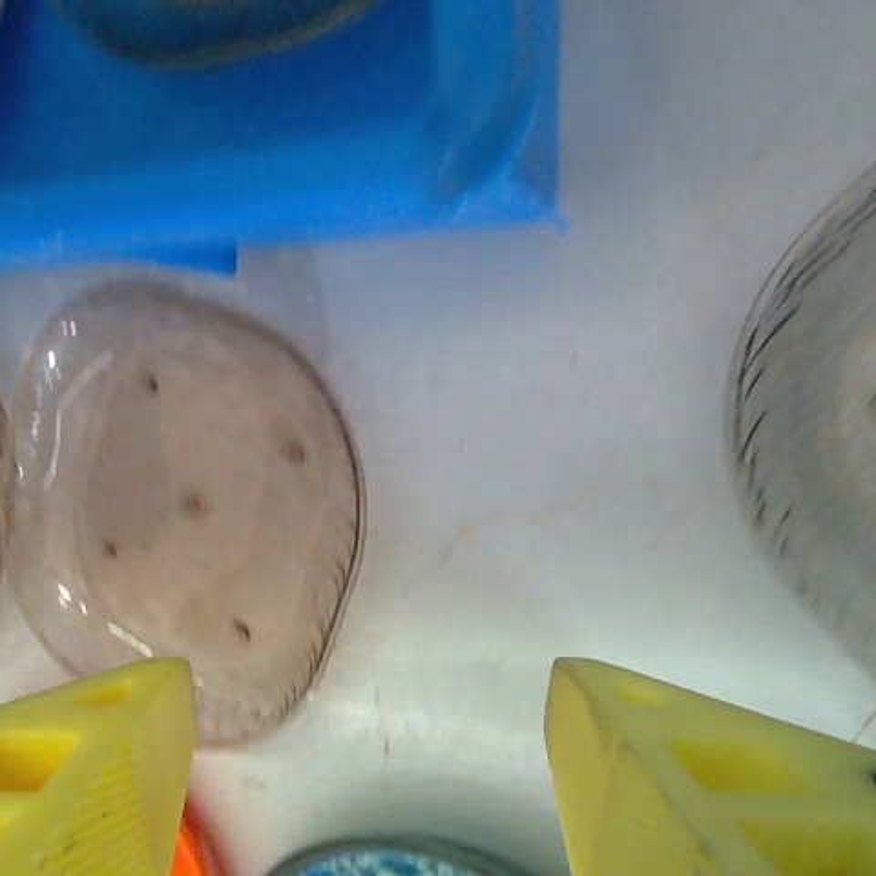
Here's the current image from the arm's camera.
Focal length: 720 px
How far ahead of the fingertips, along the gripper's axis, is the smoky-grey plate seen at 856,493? Roughly 0.069 m
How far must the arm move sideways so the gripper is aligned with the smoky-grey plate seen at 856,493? Right: 0.109 m
